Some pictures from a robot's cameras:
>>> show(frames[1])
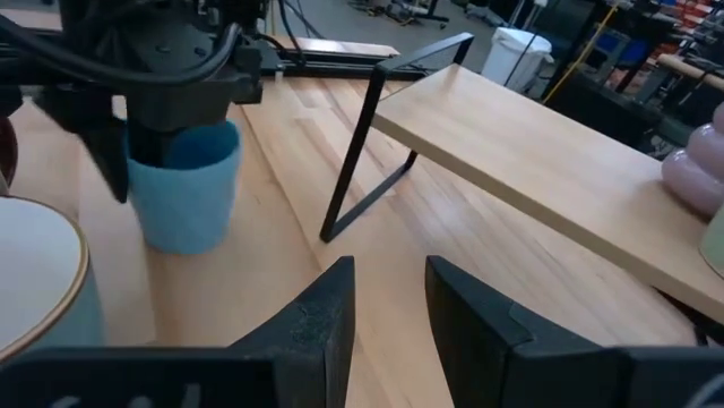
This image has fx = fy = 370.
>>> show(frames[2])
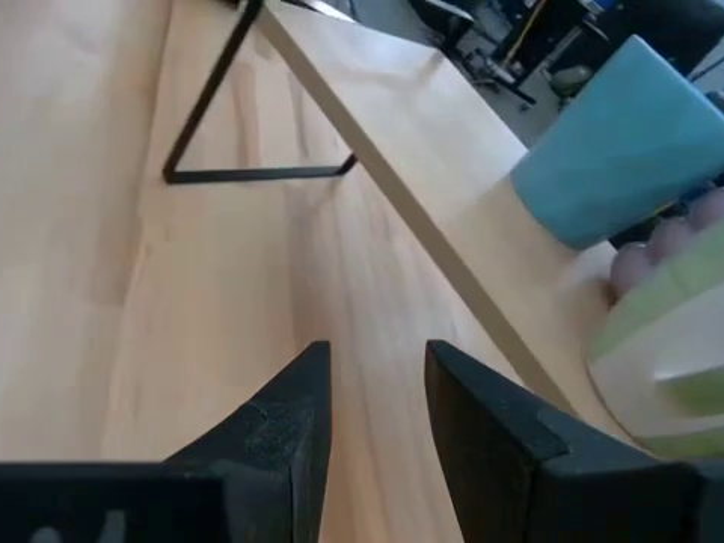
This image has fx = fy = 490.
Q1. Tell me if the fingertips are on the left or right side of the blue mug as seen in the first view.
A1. Right.

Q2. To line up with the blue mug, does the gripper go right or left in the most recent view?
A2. Right.

